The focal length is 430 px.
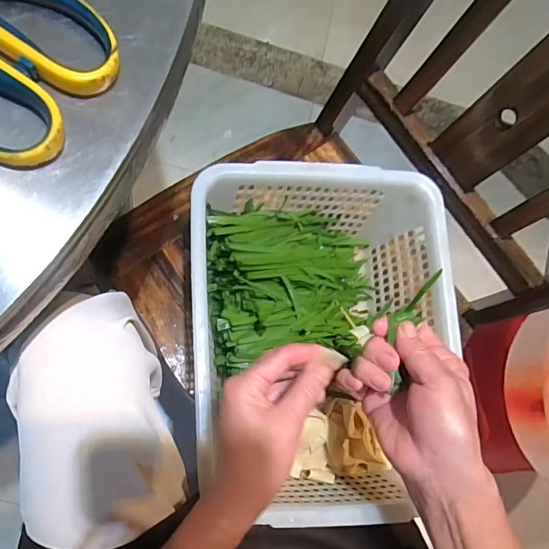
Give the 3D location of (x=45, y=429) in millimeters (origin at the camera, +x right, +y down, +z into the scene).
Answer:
(-144, 97, 234)

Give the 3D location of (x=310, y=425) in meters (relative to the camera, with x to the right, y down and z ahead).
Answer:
(0.035, 0.164, 0.453)

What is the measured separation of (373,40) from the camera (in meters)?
0.54

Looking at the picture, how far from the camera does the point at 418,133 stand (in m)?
0.56

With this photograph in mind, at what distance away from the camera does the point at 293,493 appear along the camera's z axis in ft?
1.36

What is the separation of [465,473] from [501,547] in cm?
5.6

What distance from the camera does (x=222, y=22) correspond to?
116.7 cm

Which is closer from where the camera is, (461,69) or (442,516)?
(442,516)

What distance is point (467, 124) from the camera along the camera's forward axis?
520 millimetres

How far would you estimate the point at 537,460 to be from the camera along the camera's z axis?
0.60m

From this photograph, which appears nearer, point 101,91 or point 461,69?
point 101,91

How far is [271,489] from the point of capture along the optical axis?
0.27m

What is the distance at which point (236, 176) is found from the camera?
1.541ft

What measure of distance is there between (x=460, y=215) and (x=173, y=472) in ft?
1.41

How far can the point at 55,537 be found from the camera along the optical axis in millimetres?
237

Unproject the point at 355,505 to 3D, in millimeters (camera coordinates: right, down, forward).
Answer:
(75, 224, 403)

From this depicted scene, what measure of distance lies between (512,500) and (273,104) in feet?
3.39

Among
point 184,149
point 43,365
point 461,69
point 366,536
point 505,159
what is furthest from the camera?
point 184,149

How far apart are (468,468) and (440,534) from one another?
0.06 metres

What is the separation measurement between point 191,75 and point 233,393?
94.9 cm

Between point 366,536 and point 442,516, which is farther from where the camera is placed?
point 366,536

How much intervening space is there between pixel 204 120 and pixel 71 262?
916mm

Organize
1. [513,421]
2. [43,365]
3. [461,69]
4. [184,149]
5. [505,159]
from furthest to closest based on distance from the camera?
1. [184,149]
2. [461,69]
3. [513,421]
4. [505,159]
5. [43,365]
